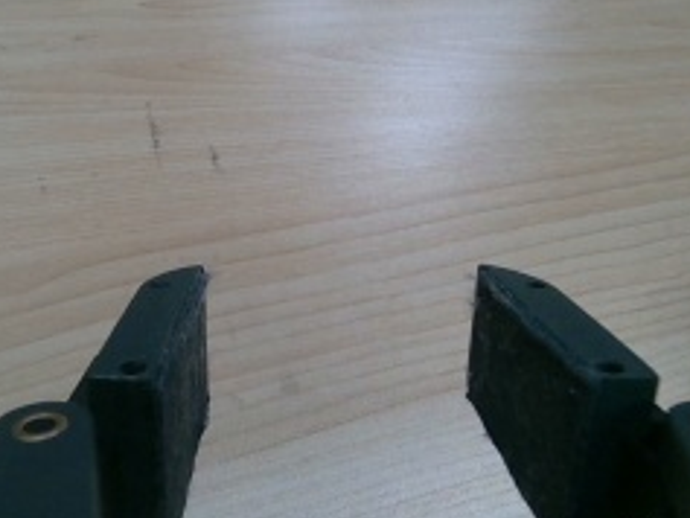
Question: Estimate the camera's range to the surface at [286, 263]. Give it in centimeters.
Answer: 21.2

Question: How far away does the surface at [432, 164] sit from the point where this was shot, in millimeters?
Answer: 259

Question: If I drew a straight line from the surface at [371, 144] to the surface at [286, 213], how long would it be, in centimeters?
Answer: 5.5

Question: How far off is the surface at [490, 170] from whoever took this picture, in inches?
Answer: 10.4

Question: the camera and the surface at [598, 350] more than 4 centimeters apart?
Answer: Yes

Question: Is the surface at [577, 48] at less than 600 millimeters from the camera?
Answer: Yes

